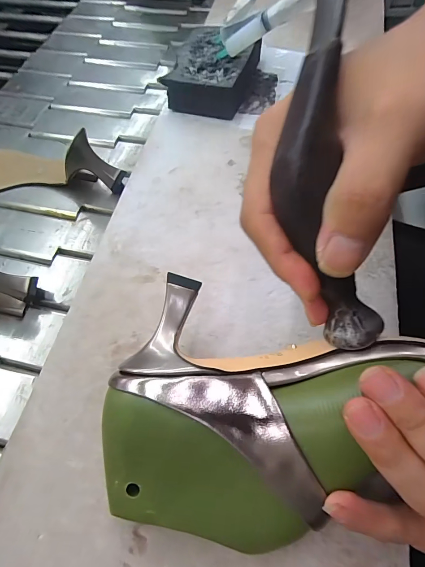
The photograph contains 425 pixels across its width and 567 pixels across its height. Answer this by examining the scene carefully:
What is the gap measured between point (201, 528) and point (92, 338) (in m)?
0.145

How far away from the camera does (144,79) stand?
1.764 ft

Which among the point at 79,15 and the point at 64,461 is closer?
the point at 64,461

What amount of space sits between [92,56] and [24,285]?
0.468m

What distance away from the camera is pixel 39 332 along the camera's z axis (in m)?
0.296

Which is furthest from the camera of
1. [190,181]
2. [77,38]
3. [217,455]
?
[77,38]

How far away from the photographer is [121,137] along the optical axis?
17.86 inches

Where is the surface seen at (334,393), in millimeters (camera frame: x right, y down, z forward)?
(63, 57, 165)

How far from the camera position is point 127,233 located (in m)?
0.289

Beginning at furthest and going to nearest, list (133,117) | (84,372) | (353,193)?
1. (133,117)
2. (84,372)
3. (353,193)

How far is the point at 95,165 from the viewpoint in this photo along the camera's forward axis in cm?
37.5

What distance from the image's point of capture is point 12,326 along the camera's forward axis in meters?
0.303

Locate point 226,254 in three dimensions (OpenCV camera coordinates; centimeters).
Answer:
(1.2, -2.4, 28.1)

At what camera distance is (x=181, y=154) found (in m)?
0.346

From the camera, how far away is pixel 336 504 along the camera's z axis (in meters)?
0.141

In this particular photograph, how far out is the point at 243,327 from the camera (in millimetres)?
248

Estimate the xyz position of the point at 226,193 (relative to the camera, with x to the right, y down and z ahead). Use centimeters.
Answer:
(1.3, -8.5, 31.8)

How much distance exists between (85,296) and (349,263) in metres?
0.199

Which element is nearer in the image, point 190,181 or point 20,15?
point 190,181

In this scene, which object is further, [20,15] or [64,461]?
[20,15]

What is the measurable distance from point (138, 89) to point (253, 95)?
0.217 m

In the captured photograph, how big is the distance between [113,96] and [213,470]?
0.542m

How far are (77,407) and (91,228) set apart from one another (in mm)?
215
